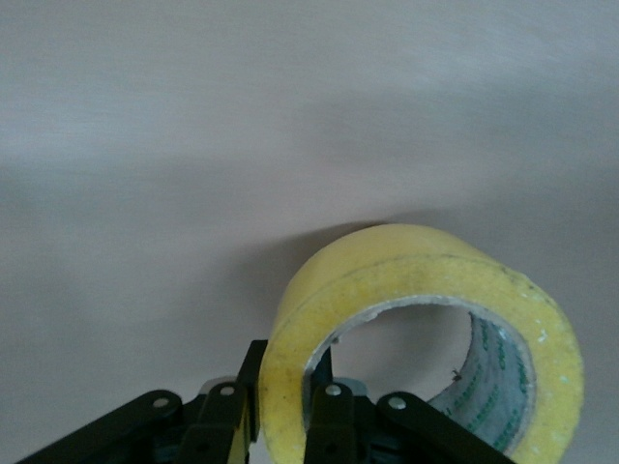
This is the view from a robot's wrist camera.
[INFO] range to the spot at (152, 267): 18.6 centimetres
[INFO] the spot at (187, 382) z distance from camera: 20.5 centimetres
[INFO] distance camera to the spot at (124, 70): 16.1 centimetres
[INFO] camera-to-spot at (143, 378) distance: 20.3 centimetres
